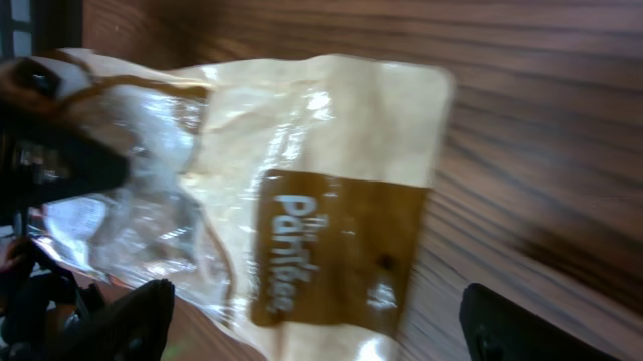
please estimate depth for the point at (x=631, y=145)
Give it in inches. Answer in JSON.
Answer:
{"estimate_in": 3.4}
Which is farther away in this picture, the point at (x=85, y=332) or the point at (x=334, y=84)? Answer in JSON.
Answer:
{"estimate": "point at (x=334, y=84)"}
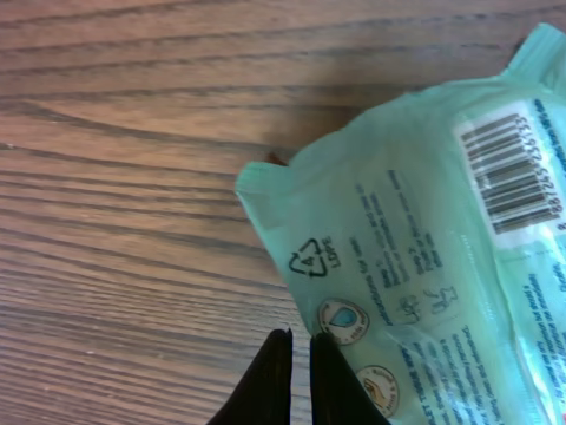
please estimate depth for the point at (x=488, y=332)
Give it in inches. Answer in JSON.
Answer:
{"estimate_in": 3.1}
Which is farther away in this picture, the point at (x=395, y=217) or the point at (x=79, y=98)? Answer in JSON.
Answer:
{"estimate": "point at (x=79, y=98)"}
